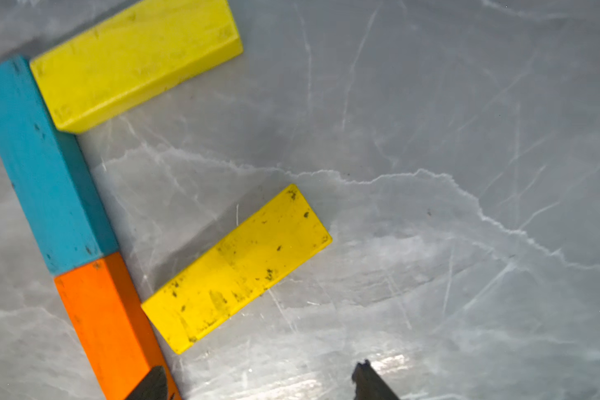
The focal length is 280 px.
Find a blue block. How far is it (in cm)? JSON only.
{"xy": [41, 152], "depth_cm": 12.6}
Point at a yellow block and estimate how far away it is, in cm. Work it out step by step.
Position in the image: (173, 36)
Edge pixels: (44, 99), (228, 7)
Span in pixels = √((228 − 44)² + (99 − 7)²) = 206 px
True span ≈ 8.9 cm
Distance from the camera = focal length × true span / span in pixels = 280 × 8.9 / 206 = 12.1 cm
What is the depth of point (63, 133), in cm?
13.0
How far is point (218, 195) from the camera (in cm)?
13.8
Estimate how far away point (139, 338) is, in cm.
13.9
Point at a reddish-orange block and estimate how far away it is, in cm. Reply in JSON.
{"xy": [99, 295], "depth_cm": 13.4}
